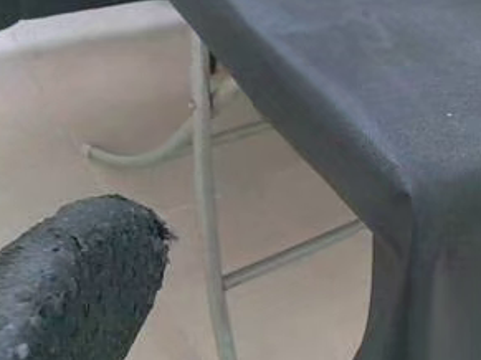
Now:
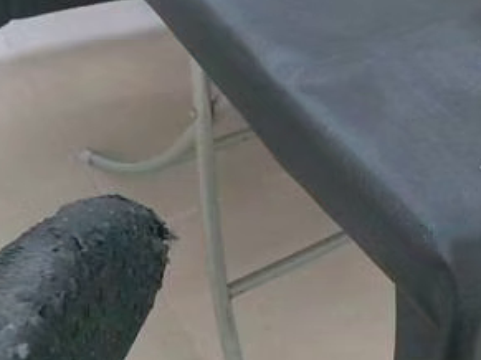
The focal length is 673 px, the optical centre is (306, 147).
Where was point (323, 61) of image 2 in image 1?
[303, 18]
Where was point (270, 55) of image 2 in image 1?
[253, 10]
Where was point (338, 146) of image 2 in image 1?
[313, 92]
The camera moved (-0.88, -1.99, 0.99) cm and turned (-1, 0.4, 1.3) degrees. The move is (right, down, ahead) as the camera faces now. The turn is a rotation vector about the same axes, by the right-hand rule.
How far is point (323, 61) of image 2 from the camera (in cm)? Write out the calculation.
Same point in image 1: (303, 18)
Lens distortion: small
With the camera's turn undone = (303, 18) rotated by (1, -0.4, -1.3) degrees = (295, 6)
Shift in y = 6 - 61 = -55 px
Pixels from centre = 6 - 147 = -141 px
Depth = (focal length · move down - pixels from centre · move ahead) / shift = (673 · (-1.99) - (-141) · 0.99) / (-55) = (-1339.27 - (-139.59)) / (-55) = -1199.68 / (-55) = 21.8 cm
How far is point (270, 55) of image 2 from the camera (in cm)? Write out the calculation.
Same point in image 1: (253, 10)
Lens distortion: small
With the camera's turn undone = (253, 10) rotated by (1, -0.4, -1.3) degrees = (245, -1)
Shift in y = -1 - 55 = -56 px
Pixels from centre = -1 - 147 = -148 px
Depth = (focal length · move down - pixels from centre · move ahead) / shift = (673 · (-1.99) - (-148) · 0.99) / (-56) = (-1339.27 - (-146.52)) / (-56) = -1192.75 / (-56) = 21.3 cm
